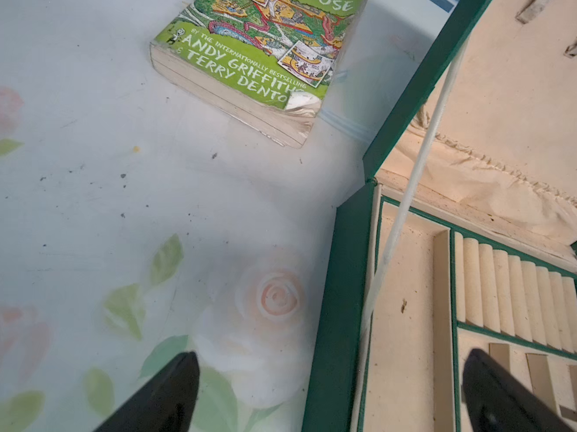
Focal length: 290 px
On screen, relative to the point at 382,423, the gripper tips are higher.
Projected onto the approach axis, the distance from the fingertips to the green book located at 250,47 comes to 20 cm.
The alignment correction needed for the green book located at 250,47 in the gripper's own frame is 7 cm left and 8 cm up.
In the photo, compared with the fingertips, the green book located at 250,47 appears higher.
